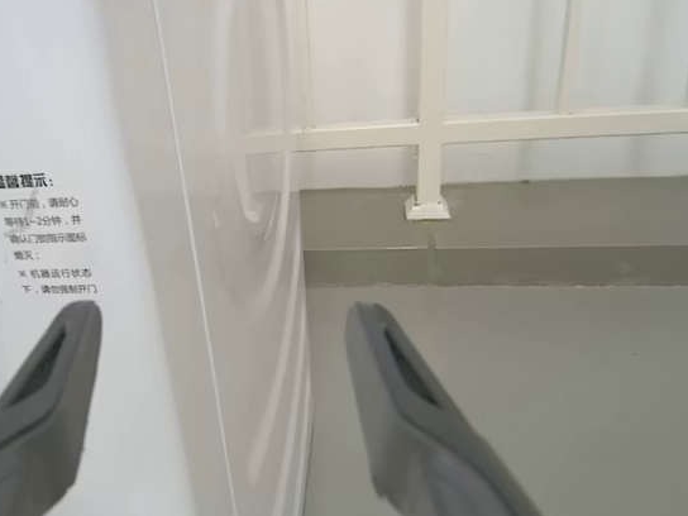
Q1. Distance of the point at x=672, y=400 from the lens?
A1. approximately 90.8 cm

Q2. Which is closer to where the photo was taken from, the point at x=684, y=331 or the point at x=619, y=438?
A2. the point at x=619, y=438

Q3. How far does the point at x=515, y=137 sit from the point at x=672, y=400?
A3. approximately 53.6 cm

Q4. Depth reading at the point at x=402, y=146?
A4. approximately 125.2 cm

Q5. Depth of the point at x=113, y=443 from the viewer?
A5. approximately 24.7 cm

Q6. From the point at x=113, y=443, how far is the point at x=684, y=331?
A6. approximately 100.1 cm

